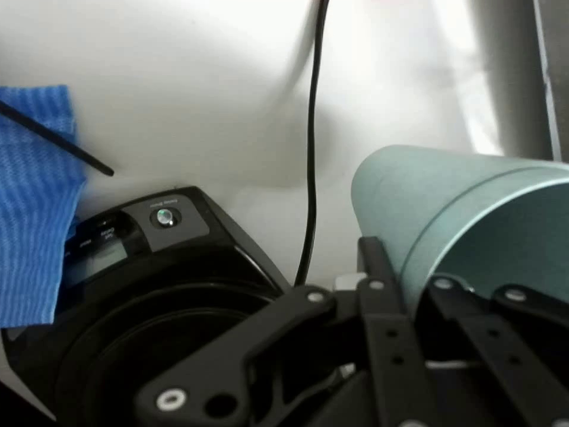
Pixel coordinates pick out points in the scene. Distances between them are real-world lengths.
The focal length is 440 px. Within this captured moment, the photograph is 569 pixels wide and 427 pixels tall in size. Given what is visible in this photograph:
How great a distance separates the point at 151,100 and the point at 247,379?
0.211 m

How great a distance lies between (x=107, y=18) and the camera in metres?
0.240

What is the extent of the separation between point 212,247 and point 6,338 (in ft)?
0.442

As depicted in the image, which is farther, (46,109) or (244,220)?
(244,220)

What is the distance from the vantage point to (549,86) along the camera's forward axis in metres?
0.239

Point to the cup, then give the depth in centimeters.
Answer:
[417, 183], 16.4 centimeters

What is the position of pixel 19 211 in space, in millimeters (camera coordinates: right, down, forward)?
(-154, -1, 262)

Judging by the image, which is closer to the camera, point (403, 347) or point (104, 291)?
point (403, 347)

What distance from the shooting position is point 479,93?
0.305 m

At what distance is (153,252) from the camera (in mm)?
256

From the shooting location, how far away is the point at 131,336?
0.262 m

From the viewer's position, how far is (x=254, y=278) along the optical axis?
27.9cm

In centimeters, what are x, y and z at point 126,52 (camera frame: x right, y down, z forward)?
(-8.8, -9.0, 24.9)

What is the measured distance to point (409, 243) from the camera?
14.1cm

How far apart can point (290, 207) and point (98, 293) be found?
135mm

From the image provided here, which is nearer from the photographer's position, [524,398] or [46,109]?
[524,398]

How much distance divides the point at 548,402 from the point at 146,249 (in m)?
0.223

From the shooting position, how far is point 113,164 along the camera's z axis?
274 millimetres
